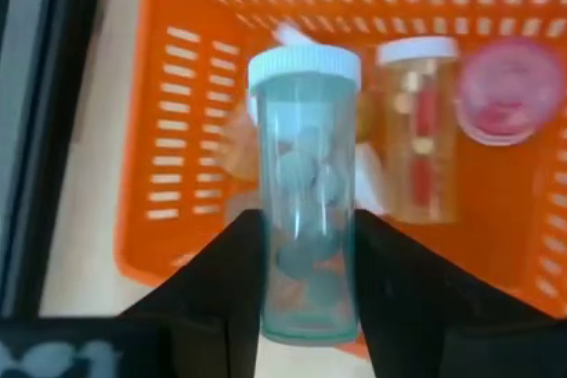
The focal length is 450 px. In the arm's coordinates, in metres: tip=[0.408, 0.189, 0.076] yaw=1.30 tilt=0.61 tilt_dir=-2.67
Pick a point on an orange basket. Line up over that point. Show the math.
Orange basket: pixel (558, 193)
Going straight down, the gripper lands at: (311, 232)
Gap right in the picture ≈ 0.060 m
Gap up in the picture ≈ 0.009 m
Picture right, in the arm's axes = (cos(yaw), sin(yaw)) = (cos(1.30), sin(1.30)) = (0.267, 0.964)
Picture up, in the arm's axes = (-sin(yaw), cos(yaw)) = (-0.964, 0.267)
Move = gap right × picture right + gap up × picture up = 0.060 × (0.267, 0.964) + 0.009 × (-0.964, 0.267) = (0.007, 0.060) m
New position = tip + move = (0.408, 0.189) + (0.007, 0.060) = (0.415, 0.249) m
Length of the move = √(0.007² + 0.060²) = 0.060 m
Already lined up (within 0.02 m)? 0.060 ≥ 0.02, so no
